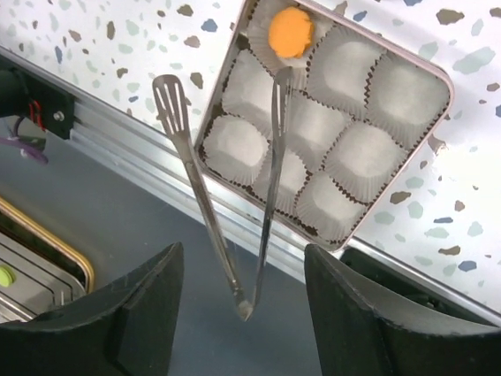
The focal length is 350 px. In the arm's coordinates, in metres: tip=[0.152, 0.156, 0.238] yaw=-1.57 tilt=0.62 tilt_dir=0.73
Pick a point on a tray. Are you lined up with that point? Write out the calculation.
Tray: at (342, 195)
Spot straight below the gripper: (340, 143)
Gap right in the image ≈ 0.007 m
Gap up in the image ≈ -0.050 m
Image right, in the arm's axes = (cos(yaw), sin(yaw)) = (cos(-1.57), sin(-1.57)) = (0.001, -1.000)
Image up, in the arm's axes = (-sin(yaw), cos(yaw)) = (1.000, 0.001)
Move = gap right × image right + gap up × image up = 0.007 × (0.001, -1.000) + (-0.050) × (1.000, 0.001) = (-0.050, -0.007) m
New position = tip + move = (0.152, 0.156) + (-0.050, -0.007) = (0.102, 0.149) m
Length of the move = √((-0.050)² + (-0.007)²) = 0.050 m
Lined up (within 0.02 m)? 0.050 ≥ 0.02, so no
